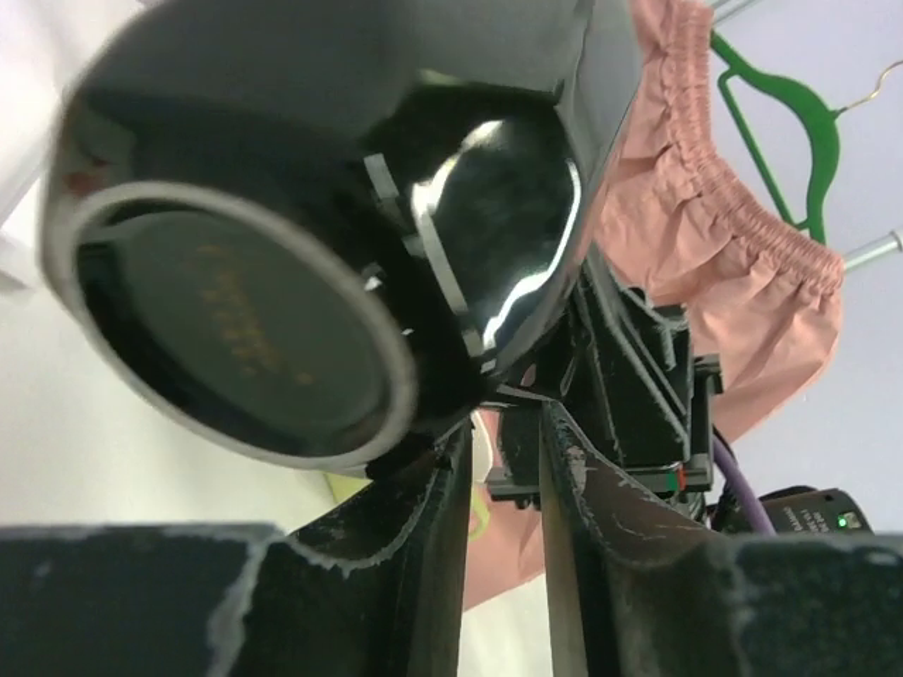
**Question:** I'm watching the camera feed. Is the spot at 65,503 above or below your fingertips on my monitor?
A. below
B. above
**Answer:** A

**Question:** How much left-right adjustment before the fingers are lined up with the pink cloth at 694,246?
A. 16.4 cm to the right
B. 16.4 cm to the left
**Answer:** A

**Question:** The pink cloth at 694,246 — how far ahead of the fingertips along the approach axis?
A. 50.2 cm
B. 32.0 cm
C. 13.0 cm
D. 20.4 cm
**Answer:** B

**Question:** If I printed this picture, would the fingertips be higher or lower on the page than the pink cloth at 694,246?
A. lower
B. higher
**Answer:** A

